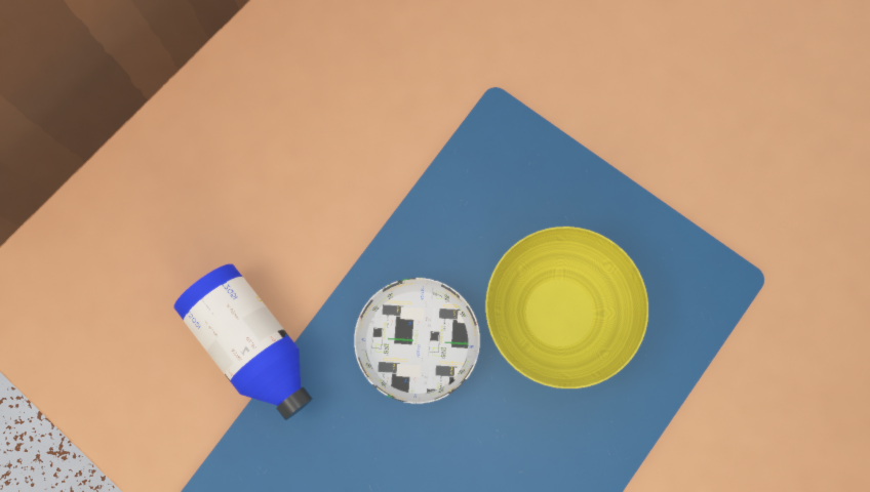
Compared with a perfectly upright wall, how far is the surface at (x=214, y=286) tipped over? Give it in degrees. 72
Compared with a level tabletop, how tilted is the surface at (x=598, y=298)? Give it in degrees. 36
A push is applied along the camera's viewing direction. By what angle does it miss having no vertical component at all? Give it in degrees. 80
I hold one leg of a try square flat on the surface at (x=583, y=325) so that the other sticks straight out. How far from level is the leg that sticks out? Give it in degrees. 90
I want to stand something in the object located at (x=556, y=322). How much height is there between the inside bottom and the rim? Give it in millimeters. 49
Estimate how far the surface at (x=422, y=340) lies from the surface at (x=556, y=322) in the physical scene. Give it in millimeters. 125
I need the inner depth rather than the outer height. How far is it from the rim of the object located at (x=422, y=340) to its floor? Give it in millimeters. 21
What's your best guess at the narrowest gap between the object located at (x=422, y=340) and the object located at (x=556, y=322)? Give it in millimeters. 14
